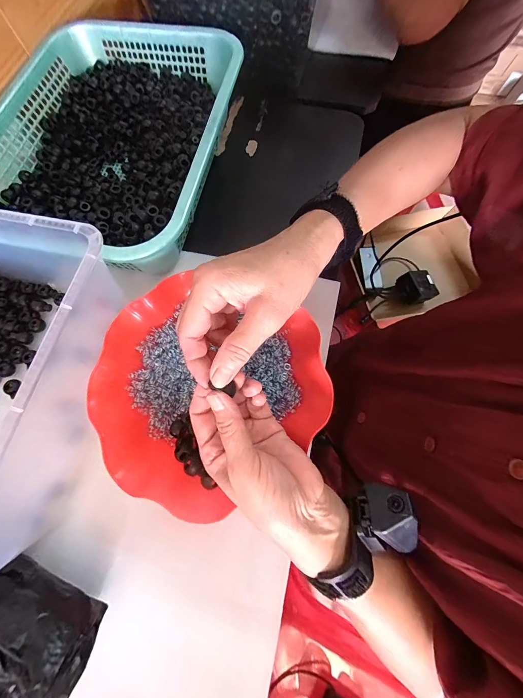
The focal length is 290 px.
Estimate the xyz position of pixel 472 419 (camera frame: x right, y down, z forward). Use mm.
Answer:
(167, 51, 253)

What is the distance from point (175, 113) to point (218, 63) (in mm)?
103

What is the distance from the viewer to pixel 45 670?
0.774 ft

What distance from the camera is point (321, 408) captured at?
28.2 cm

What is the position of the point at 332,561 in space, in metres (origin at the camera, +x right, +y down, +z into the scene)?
(0.048, 0.145, 0.232)

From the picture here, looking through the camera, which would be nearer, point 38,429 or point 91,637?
point 91,637

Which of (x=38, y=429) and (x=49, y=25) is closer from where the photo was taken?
(x=38, y=429)

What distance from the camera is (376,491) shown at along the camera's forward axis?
239 millimetres

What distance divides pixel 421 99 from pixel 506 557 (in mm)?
757

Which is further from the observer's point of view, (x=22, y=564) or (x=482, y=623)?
(x=22, y=564)

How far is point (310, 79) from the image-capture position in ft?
1.483

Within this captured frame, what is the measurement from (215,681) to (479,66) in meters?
1.021

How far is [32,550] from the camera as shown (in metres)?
0.293

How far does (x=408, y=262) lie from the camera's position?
795 millimetres

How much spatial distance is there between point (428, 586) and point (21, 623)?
31.3 cm

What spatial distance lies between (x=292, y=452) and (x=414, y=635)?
0.526ft

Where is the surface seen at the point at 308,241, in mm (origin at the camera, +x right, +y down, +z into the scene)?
(32, -77, 197)

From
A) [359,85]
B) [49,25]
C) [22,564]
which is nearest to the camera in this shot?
[22,564]

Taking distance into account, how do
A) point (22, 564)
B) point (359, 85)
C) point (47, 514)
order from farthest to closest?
point (359, 85) > point (47, 514) > point (22, 564)

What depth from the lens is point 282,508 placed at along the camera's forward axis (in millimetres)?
215

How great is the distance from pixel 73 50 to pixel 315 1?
0.359 meters

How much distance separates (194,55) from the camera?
14.76 inches

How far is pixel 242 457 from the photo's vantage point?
21.4 centimetres
